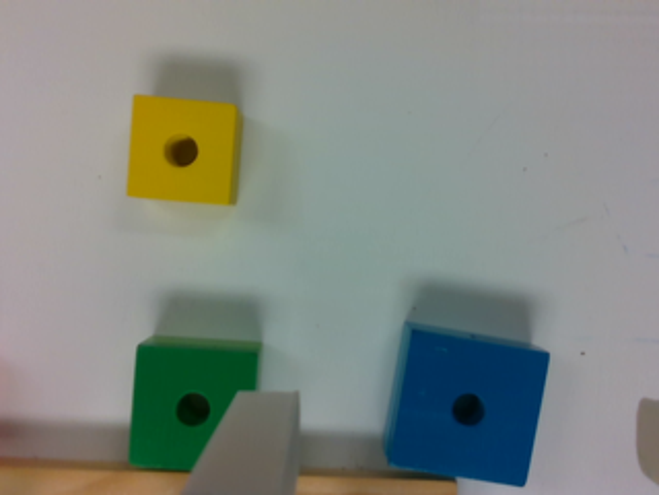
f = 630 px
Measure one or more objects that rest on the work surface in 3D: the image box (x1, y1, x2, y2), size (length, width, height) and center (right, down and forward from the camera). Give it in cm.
1. green cube: [130, 336, 259, 470]; [6.3, 5.9, 2.9]; [-6.7, 7.8, 32.8] cm
2. yellow cube: [128, 95, 241, 204]; [5.2, 4.9, 2.9]; [-7.1, -4.8, 32.4] cm
3. blue cube: [385, 322, 550, 487]; [7.2, 7.1, 3.0]; [6.8, 7.8, 33.0] cm

